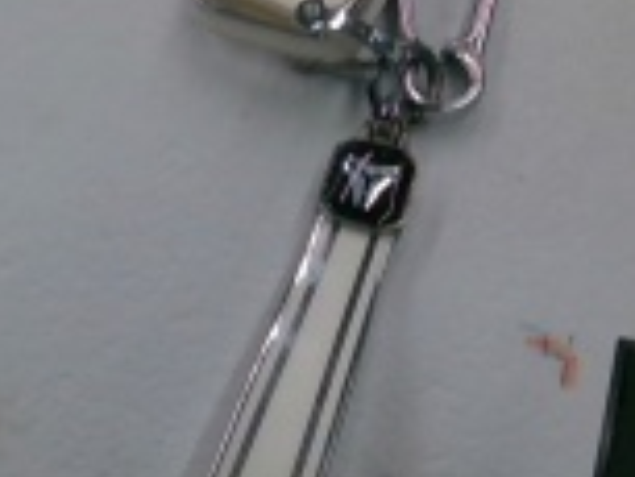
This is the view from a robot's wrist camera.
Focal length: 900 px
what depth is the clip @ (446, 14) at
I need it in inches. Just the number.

7.9

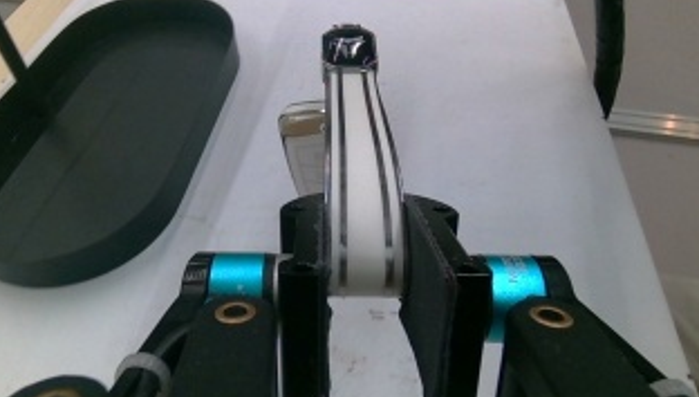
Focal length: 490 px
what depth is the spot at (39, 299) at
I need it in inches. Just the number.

10.9

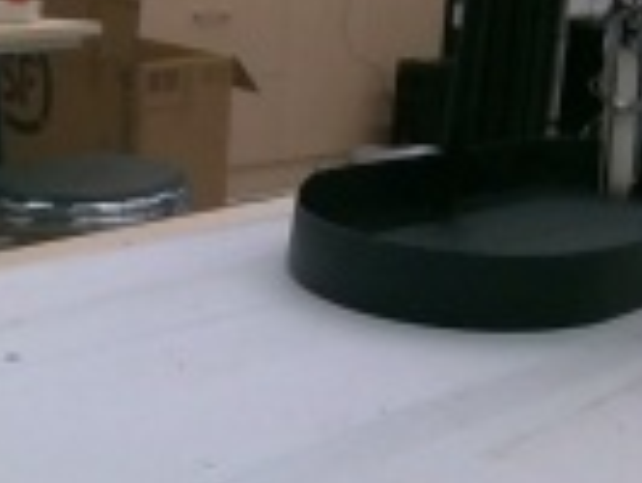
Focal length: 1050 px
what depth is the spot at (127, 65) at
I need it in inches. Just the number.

87.0

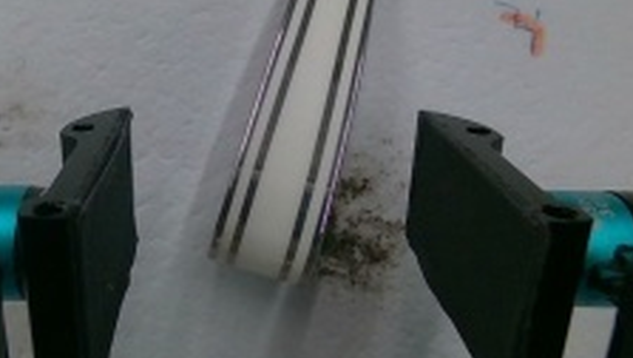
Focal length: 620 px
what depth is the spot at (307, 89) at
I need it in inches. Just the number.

4.3

